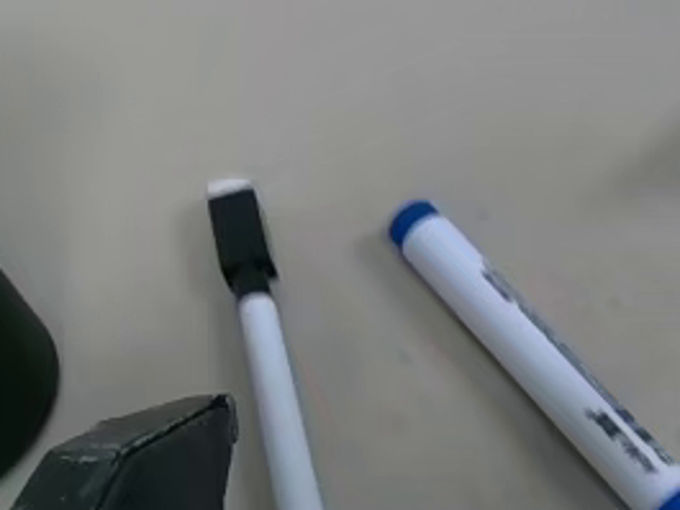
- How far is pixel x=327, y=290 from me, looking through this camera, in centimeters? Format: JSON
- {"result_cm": 23.2}
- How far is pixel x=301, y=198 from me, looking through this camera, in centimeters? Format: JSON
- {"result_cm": 24.7}
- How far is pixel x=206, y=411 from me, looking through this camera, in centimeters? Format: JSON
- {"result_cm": 10.3}
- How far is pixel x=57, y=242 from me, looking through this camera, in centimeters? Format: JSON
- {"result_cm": 25.3}
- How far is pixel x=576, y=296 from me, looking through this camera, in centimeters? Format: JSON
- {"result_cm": 21.9}
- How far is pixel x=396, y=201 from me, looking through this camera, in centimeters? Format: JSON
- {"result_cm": 24.1}
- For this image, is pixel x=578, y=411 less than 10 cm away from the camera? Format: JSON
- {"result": false}
